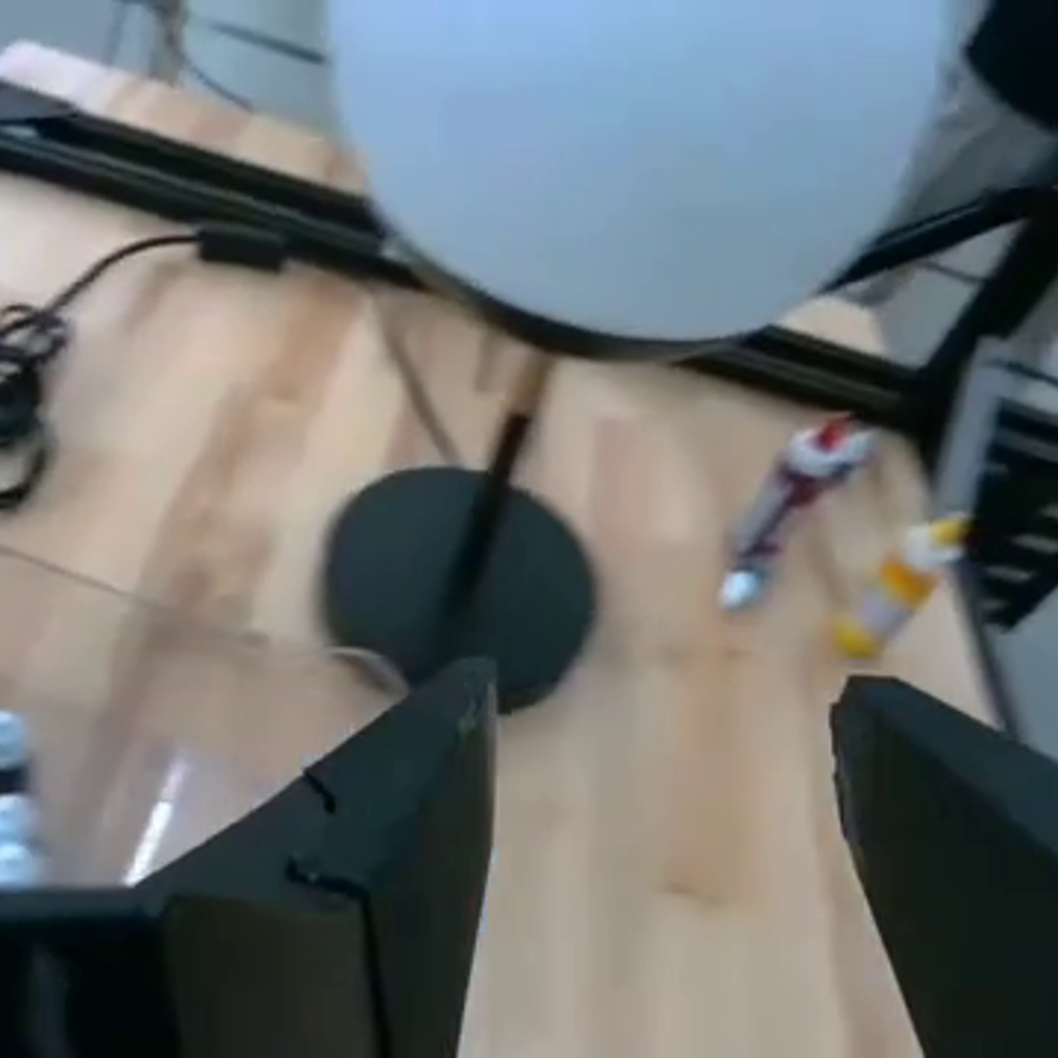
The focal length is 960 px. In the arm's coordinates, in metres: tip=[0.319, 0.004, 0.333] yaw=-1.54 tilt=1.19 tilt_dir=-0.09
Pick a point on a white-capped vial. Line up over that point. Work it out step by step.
White-capped vial: pixel (4, 865)
Spot straight below the gripper: below the image
Offset right in the image ≈ -0.145 m
Offset up in the image ≈ 0.102 m
Image right, in the arm's axes = (cos(yaw), sin(yaw)) = (cos(-1.54), sin(-1.54)) = (0.031, -1.000)
Image up, in the arm's axes = (-sin(yaw), cos(yaw)) = (1.000, 0.031)
Move = offset right * image right + offset up * image up = -0.145 * (0.031, -1.000) + 0.102 * (1.000, 0.031) = (0.098, 0.148) m
Target = tip + move = (0.319, 0.004) + (0.098, 0.148) = (0.417, 0.152) m
Distance to move = sqrt(0.098^2 + 0.148^2) = 0.178 m
Already lined up (within 0.02 m)? 0.178 >= 0.02, so no
